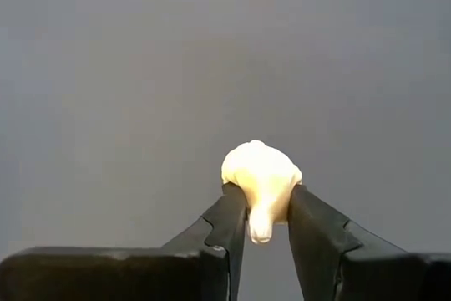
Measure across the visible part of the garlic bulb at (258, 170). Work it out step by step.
Real size ≈ 3.3 cm
Edges: (245, 143), (284, 221)
Size in pixels = sqrt((284 - 245)^2 + (221 - 143)^2) = 87 px
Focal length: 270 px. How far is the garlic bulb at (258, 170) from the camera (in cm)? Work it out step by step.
Depth = focal length * real size / size in pixels = 270 * 3.3 / 87 = 10.2 cm
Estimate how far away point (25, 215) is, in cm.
18.0
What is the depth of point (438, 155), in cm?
18.5
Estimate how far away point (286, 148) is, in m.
0.183
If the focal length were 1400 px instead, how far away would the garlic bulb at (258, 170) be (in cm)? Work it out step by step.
Depth = focal length * real size / size in pixels = 1400 * 3.3 / 87 = 53.1 cm
